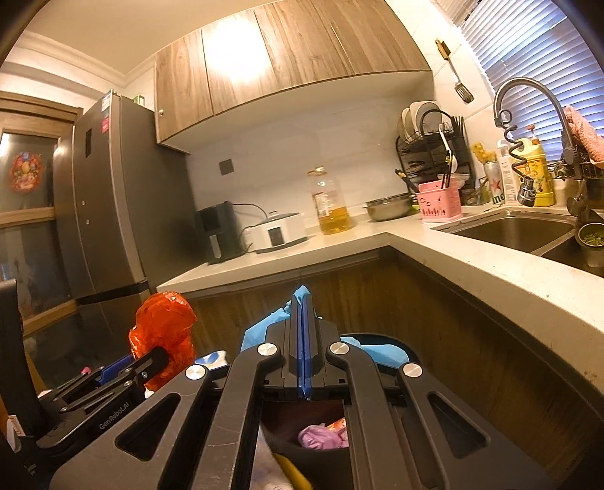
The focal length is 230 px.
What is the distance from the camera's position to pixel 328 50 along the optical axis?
856 mm

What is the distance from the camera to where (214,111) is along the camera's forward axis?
955mm

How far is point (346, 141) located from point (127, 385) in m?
1.416

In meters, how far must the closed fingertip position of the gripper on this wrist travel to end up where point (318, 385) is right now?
0.062

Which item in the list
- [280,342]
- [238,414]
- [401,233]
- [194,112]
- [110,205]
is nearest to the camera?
[238,414]

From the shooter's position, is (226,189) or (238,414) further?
(226,189)

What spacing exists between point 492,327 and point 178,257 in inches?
49.81

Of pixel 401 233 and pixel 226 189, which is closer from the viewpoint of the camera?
pixel 401 233

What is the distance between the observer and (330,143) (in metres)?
1.272

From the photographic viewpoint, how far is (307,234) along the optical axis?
131.6 cm

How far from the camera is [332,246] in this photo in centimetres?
79.0

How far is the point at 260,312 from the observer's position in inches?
34.17

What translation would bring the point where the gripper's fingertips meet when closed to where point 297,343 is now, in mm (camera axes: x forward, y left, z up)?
(-40, 2, -3)

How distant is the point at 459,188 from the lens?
32.69 inches

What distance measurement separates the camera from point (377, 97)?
1.175m

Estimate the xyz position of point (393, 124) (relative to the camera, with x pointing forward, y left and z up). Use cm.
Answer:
(121.2, -57.5, 75.5)

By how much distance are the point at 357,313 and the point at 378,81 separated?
1143 mm

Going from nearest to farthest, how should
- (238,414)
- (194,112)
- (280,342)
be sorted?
(238,414) < (280,342) < (194,112)

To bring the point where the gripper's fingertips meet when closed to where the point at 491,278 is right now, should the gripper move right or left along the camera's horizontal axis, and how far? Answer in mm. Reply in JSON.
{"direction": "right", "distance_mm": 238}

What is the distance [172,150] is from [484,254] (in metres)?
1.520

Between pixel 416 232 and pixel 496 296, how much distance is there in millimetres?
432

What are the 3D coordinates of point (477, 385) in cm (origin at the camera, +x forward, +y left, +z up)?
(28.1, -33.1, -25.9)

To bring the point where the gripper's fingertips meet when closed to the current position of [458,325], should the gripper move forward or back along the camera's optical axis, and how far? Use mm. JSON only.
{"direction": "forward", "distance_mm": 246}

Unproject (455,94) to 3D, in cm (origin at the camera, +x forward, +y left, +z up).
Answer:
(74.4, -73.3, 72.4)

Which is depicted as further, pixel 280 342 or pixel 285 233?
pixel 285 233

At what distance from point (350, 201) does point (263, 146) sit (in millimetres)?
616

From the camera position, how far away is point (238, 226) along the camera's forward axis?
1.365m
